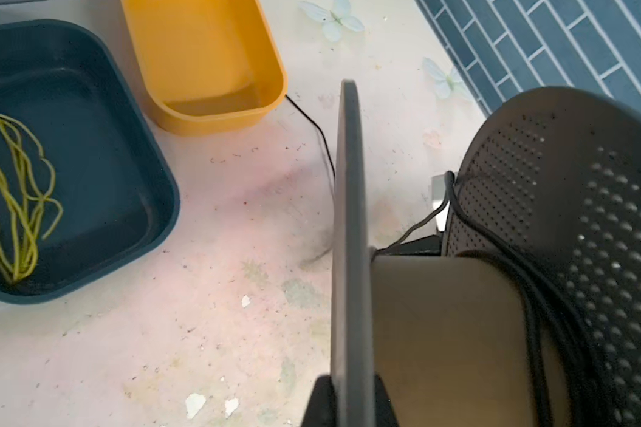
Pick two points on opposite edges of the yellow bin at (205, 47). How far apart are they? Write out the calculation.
True size: about 16.5 cm
Edges: (133, 46), (261, 11)
Size in pixels = sqrt((261 - 133)^2 + (46 - 11)^2) = 133 px
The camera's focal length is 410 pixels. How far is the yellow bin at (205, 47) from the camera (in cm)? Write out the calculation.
Depth = focal length * true size / size in pixels = 410 * 16.5 / 133 = 50.9 cm
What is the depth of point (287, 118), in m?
0.57
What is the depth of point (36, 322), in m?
0.37
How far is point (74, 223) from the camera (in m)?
0.41
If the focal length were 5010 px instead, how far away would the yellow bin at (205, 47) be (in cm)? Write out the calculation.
Depth = focal length * true size / size in pixels = 5010 * 16.5 / 133 = 621.5 cm
